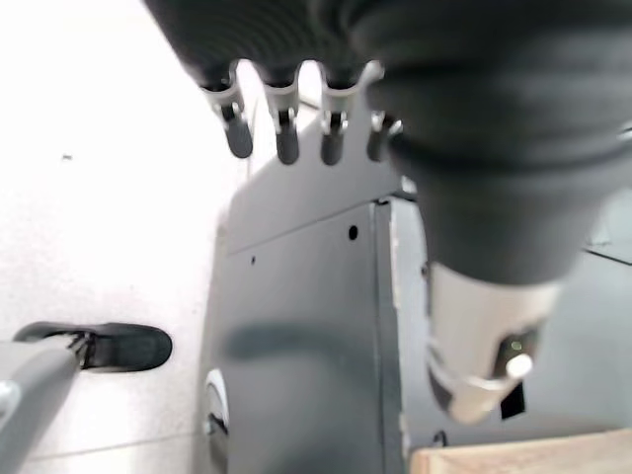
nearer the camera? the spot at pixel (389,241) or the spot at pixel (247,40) spot at pixel (247,40)
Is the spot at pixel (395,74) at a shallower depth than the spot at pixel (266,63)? yes
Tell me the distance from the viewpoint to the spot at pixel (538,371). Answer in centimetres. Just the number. 24.9
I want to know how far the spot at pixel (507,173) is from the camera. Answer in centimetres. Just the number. 5.3
